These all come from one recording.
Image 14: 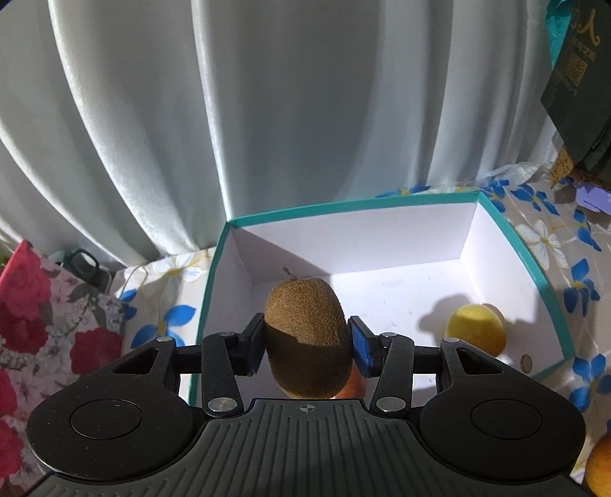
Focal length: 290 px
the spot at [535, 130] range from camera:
420 millimetres
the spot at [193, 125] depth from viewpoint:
295 millimetres
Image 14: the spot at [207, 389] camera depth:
66 millimetres
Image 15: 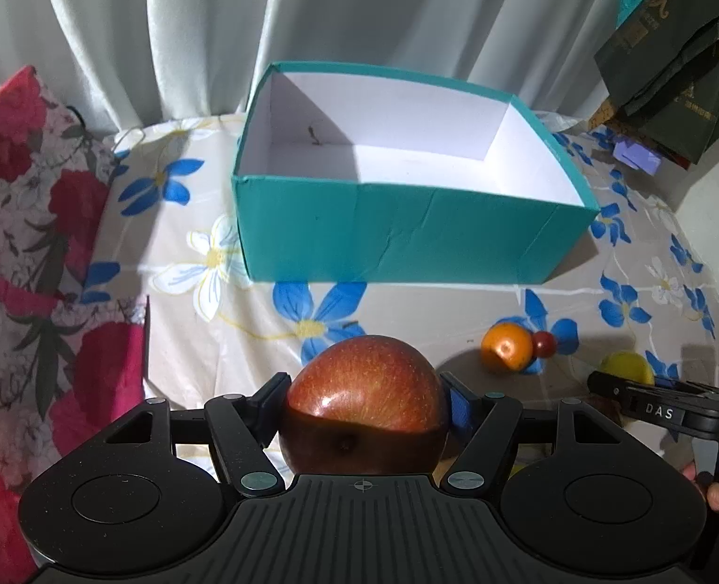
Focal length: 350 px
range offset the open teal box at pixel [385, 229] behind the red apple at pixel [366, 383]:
136 millimetres
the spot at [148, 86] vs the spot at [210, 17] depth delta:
63 millimetres
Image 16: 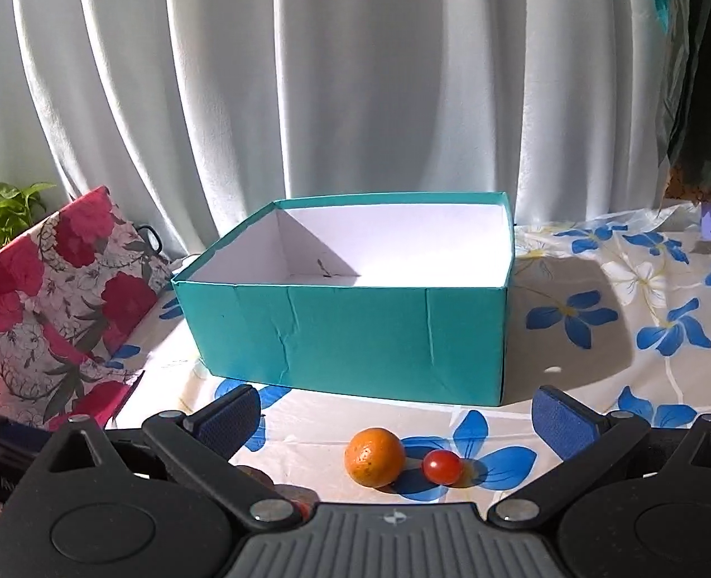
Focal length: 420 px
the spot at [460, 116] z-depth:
533 millimetres
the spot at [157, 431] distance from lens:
80 millimetres
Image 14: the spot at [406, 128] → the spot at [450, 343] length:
377 millimetres
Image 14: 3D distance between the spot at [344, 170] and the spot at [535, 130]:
456 millimetres
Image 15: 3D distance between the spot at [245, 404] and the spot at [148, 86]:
471 millimetres
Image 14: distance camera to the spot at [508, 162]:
461 millimetres
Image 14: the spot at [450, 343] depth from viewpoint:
89 millimetres
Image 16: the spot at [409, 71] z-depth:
508 millimetres
